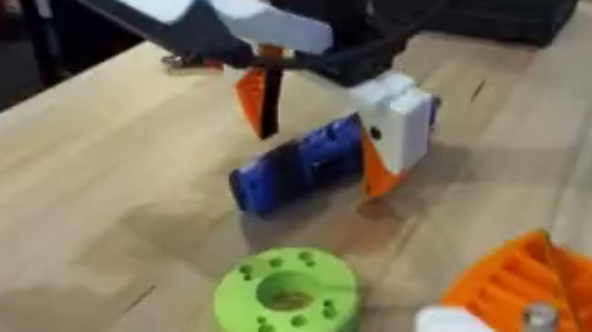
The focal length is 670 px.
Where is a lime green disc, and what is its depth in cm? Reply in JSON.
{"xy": [286, 298], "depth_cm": 42.3}
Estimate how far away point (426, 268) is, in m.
0.454
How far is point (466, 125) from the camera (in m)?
0.626
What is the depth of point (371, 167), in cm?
47.7
